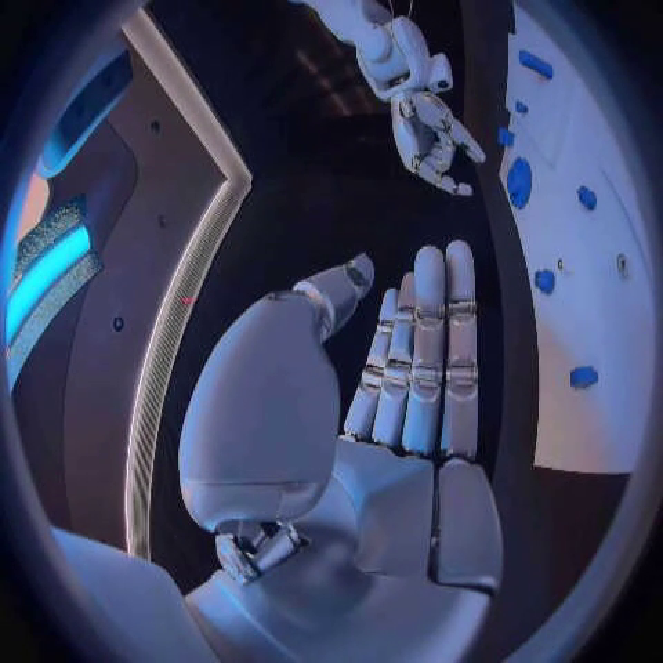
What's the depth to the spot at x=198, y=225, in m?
approx. 1.274 m
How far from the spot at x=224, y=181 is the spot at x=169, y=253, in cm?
approx. 76.8 cm
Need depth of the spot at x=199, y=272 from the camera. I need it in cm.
approx. 132.1 cm
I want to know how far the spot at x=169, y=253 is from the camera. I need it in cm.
approx. 105.9 cm
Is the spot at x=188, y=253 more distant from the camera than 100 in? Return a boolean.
false
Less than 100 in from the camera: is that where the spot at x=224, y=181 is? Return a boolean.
true
